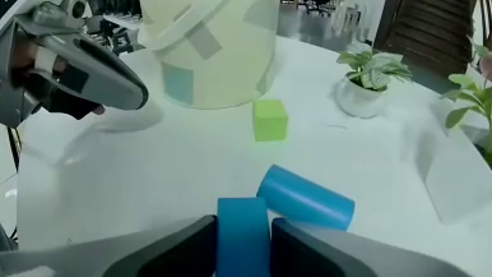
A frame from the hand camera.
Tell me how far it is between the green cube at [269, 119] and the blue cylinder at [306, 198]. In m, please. 0.079 m.
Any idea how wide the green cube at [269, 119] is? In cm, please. 3.0 cm.
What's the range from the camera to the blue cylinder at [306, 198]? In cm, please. 11.3 cm.
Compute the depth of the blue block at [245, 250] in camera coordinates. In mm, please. 97 mm.
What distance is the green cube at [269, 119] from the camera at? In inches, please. 6.7 in.
